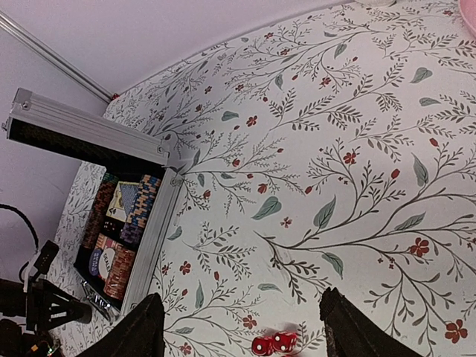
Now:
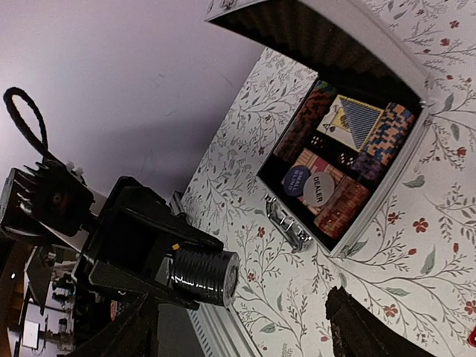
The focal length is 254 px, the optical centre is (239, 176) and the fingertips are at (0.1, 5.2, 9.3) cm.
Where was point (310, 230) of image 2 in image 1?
[105, 298]
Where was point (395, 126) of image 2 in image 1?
[144, 193]
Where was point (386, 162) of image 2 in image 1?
[143, 225]
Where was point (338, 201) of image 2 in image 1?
[114, 267]
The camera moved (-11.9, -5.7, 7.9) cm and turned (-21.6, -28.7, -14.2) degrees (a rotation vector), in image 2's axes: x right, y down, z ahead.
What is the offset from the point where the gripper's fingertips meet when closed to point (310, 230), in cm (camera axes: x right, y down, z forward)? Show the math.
Match in image 1: (105, 298)
Lens distortion: too large to triangulate
Depth by eye: about 29.6 cm
Right of the camera: about 8.7 cm
Down from the camera: about 6.5 cm
From the fingertips = (right, down, depth) - fingertips = (8.7, 6.5, 29.6) - (0.1, 5.2, 9.3) = (8.6, 1.3, 20.3) cm
Would the fingertips close on that exact spot? no
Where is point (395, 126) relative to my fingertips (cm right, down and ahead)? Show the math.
Match in image 1: (144, 193)
Lens distortion: too large to triangulate
Depth by eye: about 23.9 cm
Right of the camera: about 17.2 cm
Down from the camera: about -5.5 cm
From the fingertips = (right, down, depth) - fingertips = (17.2, -5.5, 23.9) - (0.1, 5.2, 9.3) = (17.1, -10.7, 14.6) cm
Would the fingertips close on that exact spot? no
